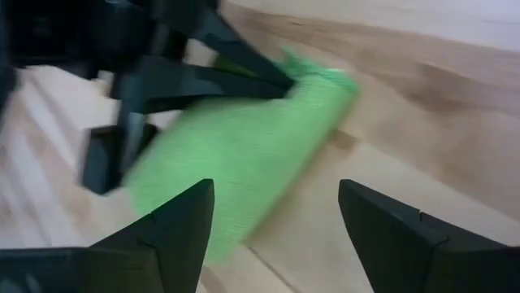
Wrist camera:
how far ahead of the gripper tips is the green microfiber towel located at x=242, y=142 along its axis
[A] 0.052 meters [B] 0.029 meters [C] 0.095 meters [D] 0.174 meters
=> B
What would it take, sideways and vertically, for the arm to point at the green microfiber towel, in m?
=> 0.018 meters to the left; 0.012 meters up.
